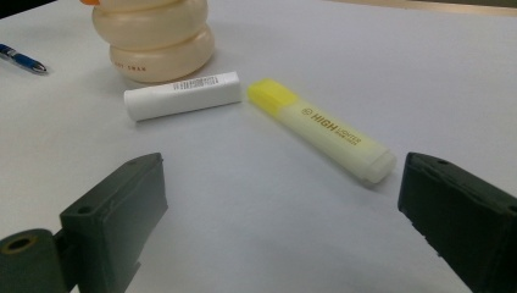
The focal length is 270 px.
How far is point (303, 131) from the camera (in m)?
0.177
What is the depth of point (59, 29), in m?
0.384
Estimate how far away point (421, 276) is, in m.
0.115
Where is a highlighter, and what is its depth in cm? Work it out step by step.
Location: (323, 130)
Opposite edges: (310, 143), (328, 116)
Size in pixels = sqrt((328 - 310)^2 + (143 - 116)^2) = 32 px
Physical size ≈ 2.1 cm
Distance from the camera = focal length * physical size / size in pixels = 270 * 2.1 / 32 = 17.7 cm
